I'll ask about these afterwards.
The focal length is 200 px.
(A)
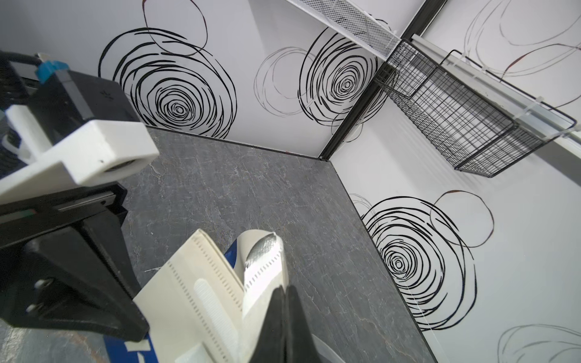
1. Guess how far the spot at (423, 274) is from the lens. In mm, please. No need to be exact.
The camera is 518mm from the spot at (423, 274).
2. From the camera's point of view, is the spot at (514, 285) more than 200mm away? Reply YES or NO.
YES
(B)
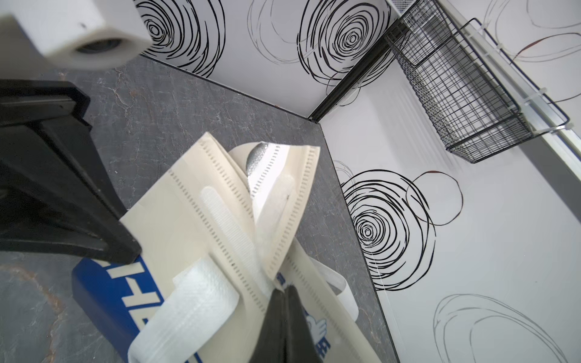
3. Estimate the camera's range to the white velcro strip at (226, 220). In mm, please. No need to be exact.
Its depth is about 106mm.
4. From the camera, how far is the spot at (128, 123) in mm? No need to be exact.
I'd say 352mm.
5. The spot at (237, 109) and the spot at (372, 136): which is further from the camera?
Farther: the spot at (372, 136)
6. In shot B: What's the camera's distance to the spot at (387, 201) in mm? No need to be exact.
Roughly 571mm from the viewpoint.
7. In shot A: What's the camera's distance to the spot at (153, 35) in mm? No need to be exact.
The spot at (153, 35) sits about 431mm away.
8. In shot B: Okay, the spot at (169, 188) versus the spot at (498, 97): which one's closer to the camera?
The spot at (169, 188), I think.
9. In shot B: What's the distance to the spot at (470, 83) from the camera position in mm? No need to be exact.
The spot at (470, 83) sits about 432mm away.
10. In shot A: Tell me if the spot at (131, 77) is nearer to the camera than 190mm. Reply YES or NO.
NO
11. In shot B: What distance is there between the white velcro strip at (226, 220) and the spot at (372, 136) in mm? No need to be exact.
619mm
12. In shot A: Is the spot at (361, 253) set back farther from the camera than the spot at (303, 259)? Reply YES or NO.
YES
